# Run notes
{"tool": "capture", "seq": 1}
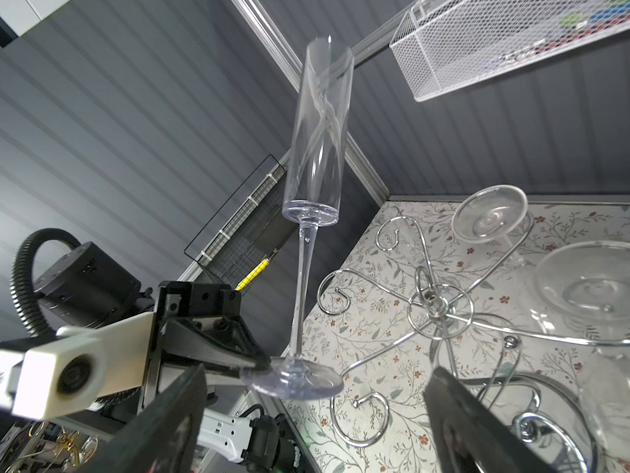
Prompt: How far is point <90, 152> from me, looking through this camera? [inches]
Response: approximately 24.2 inches

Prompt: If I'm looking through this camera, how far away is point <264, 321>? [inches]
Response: approximately 34.9 inches

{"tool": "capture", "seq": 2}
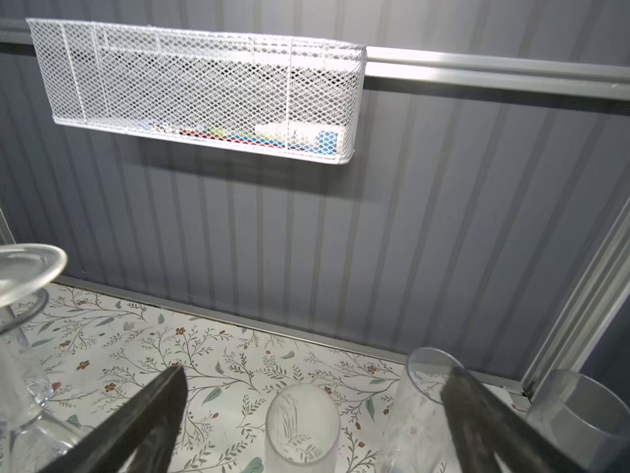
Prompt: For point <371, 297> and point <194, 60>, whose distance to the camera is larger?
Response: point <371, 297>

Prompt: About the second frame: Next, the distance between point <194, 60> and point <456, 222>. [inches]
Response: approximately 16.3 inches

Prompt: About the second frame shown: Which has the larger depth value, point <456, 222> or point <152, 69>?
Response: point <456, 222>

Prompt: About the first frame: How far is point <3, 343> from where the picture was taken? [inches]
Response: approximately 5.6 inches

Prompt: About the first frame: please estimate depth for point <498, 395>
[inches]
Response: approximately 16.9 inches

